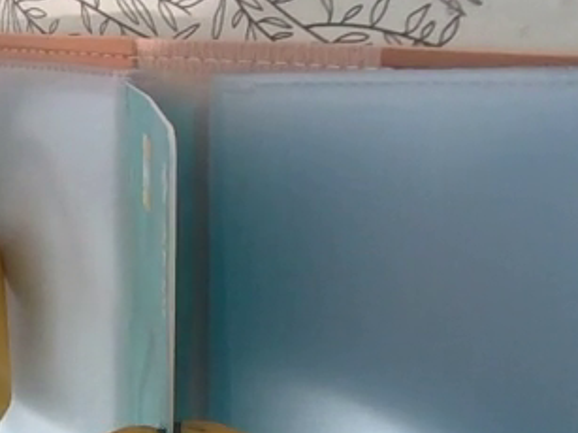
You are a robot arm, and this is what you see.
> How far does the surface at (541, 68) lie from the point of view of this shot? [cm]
Approximately 10.0 centimetres
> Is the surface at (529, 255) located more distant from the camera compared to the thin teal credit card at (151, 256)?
No
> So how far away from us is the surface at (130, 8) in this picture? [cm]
Approximately 13.2 centimetres
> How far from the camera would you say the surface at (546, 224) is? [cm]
Approximately 10.0 centimetres
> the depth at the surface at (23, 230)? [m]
Approximately 0.155 metres
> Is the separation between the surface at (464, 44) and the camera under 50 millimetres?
No
